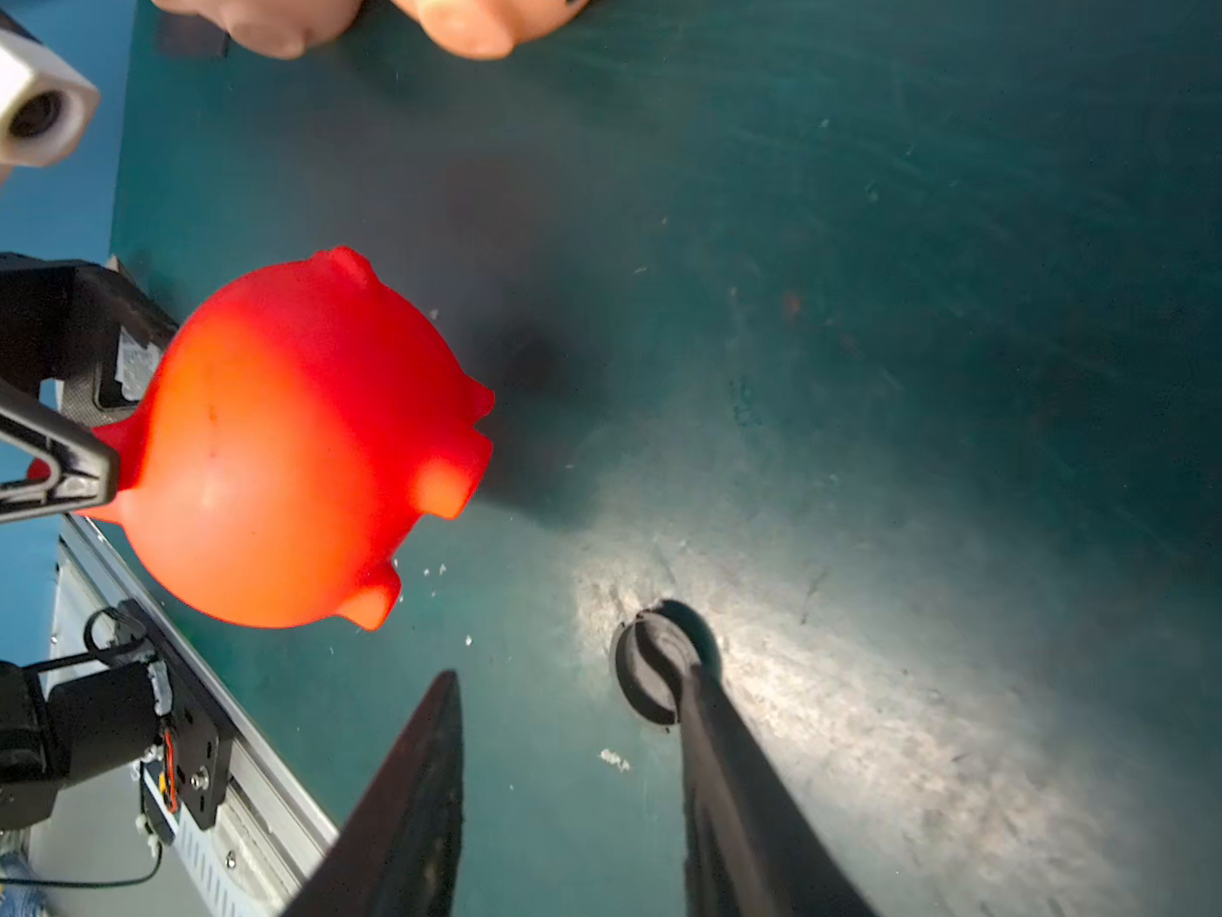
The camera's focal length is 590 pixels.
Is the red piggy bank at pixel (299, 437) too wide to be grasped by fingers that can open only to 20 cm? True or false? -> False
Should the red piggy bank at pixel (299, 437) go left or right if it is to be horizontally centred in this photo? -> Right
